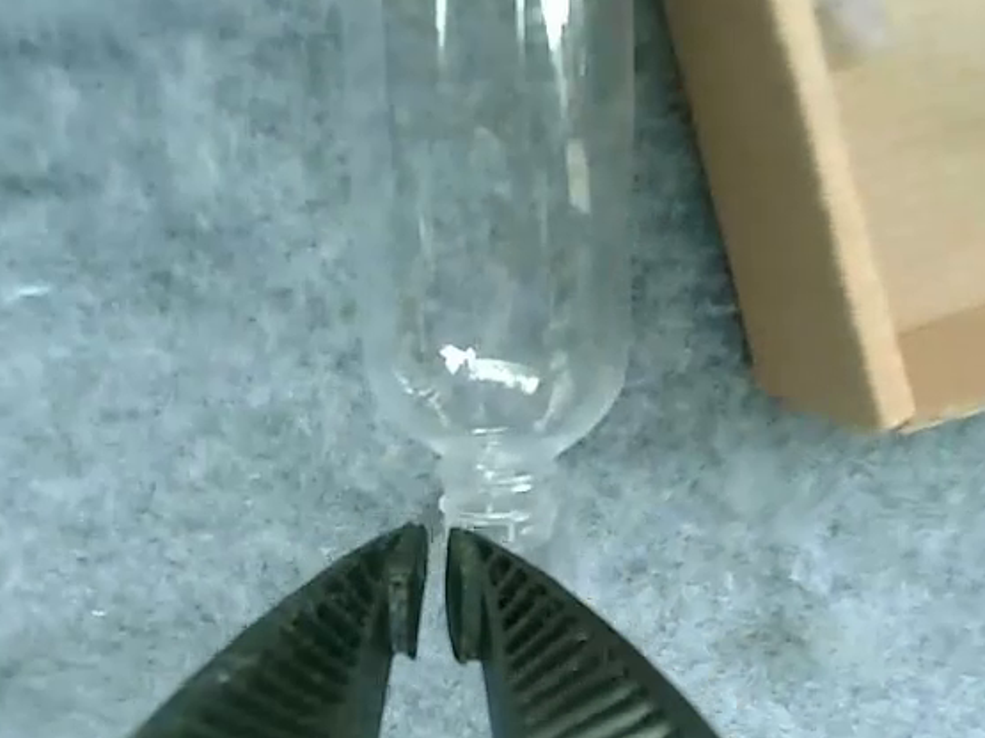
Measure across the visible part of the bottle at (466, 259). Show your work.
Physical size ≈ 4.9 cm
Opposite edges: (355, 259), (627, 259)
Size in pixels = 627 - 355 = 272 px
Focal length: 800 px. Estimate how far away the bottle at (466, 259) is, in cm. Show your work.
Distance from the camera = focal length · physical size / size in pixels = 800 · 4.9 / 272 = 14.4 cm
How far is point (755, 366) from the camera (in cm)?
14.8
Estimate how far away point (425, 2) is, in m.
0.133
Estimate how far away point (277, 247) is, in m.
0.139
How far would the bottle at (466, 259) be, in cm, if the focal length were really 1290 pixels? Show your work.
Distance from the camera = focal length · physical size / size in pixels = 1290 · 4.9 / 272 = 23.2 cm
